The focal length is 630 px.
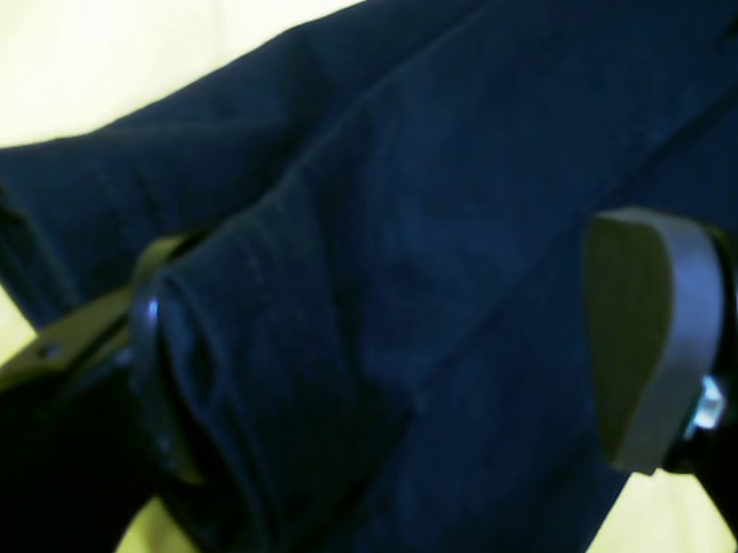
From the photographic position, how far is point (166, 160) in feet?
0.403

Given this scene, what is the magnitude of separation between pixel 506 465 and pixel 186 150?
4.28 inches

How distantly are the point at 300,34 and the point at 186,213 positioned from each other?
5.9 cm

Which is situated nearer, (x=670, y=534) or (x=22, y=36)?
(x=22, y=36)

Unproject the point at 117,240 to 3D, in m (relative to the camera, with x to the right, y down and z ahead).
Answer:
(-0.043, -0.006, 0.114)

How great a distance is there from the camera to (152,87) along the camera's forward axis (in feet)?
0.454

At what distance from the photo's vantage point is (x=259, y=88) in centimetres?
14.0

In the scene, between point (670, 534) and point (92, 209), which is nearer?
point (92, 209)

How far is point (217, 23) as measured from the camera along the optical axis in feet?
0.485

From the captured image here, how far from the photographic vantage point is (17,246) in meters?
0.112

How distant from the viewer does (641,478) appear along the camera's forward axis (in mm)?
246

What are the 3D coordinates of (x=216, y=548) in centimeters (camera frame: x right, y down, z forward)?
(-3.2, 5.8, 13.6)

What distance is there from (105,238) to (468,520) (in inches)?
4.13

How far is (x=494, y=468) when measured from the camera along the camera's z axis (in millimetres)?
158

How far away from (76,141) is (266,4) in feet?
0.198

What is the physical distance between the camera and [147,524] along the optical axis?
13.2cm

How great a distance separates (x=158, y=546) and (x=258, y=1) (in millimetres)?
125

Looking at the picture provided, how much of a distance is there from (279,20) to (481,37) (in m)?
0.061

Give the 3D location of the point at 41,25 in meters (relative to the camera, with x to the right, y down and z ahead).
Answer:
(-0.062, -0.048, 0.127)

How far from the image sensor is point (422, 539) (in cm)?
14.5
